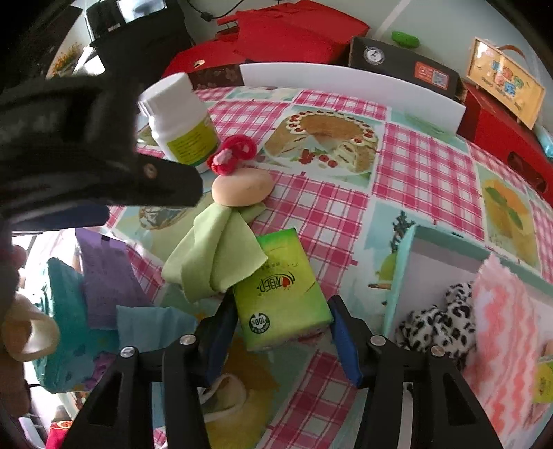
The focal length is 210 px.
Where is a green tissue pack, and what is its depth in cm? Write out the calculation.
Location: (279, 290)
Opposite edges: (235, 300), (315, 277)
Apparent span = sqrt((315 - 235)^2 + (300 - 277)^2) = 83 px
Physical span: about 4.5 cm
Depth = focal length * physical span / apparent span = 210 * 4.5 / 83 = 11.4 cm
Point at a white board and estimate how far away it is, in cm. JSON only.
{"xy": [345, 81], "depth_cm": 25.3}
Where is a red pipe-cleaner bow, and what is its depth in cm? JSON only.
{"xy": [232, 155], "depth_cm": 16.5}
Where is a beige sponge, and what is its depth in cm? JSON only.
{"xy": [241, 188], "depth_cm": 15.3}
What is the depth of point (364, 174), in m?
0.17
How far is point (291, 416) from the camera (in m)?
0.10
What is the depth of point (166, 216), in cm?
18.5
